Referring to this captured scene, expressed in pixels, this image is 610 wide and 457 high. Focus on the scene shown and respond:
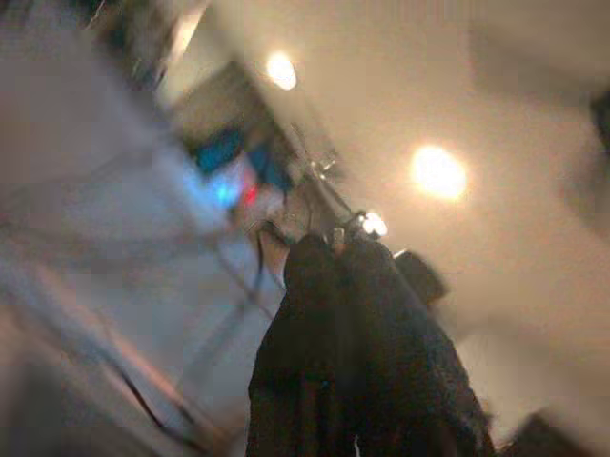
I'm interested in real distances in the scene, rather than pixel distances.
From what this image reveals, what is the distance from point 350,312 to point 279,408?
2.1 centimetres

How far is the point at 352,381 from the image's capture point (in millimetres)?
61

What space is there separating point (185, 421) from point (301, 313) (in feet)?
1.732

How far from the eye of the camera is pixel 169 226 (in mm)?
442

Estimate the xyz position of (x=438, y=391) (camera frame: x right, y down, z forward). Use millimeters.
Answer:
(19, 24, 56)

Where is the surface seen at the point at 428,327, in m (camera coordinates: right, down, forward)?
(0.020, 0.017, 0.065)

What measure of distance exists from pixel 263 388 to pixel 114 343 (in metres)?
0.479

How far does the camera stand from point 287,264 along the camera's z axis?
0.086 m

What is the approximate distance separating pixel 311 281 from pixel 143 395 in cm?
50.1

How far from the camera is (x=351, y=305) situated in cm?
7.2

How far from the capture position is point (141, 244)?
1.433 feet

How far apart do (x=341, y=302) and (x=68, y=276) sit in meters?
0.438

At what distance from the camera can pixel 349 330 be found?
67 millimetres

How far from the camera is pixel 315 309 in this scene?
0.068 metres

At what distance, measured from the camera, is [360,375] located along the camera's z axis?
6.2 centimetres

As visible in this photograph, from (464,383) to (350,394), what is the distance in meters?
0.018

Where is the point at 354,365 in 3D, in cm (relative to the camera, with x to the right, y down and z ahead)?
(0.8, 2.2, 6.3)

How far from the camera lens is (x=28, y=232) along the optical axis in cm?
39.4
